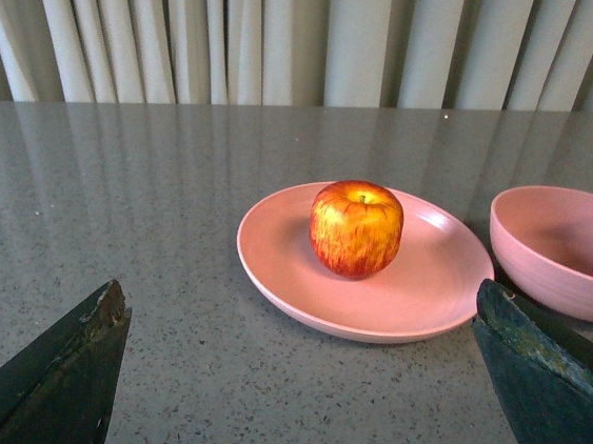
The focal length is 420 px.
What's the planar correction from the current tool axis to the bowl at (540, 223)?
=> Move 238 mm right and 130 mm down.
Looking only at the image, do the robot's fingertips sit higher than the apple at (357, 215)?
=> No.
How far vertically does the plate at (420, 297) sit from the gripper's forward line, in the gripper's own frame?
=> Jog 150 mm down.
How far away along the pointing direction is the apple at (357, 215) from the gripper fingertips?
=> 170 mm in the pointing direction.
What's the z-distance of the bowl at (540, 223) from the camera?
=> It's about 360 mm away.
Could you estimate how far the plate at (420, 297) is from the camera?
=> I'd say 311 mm.
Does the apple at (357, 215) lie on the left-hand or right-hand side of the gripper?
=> Pretty sure it's right.
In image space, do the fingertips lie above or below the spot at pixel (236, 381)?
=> The fingertips appear above the spot at pixel (236, 381) in the image.
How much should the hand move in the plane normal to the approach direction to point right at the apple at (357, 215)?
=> It's 62 mm right and 88 mm down.
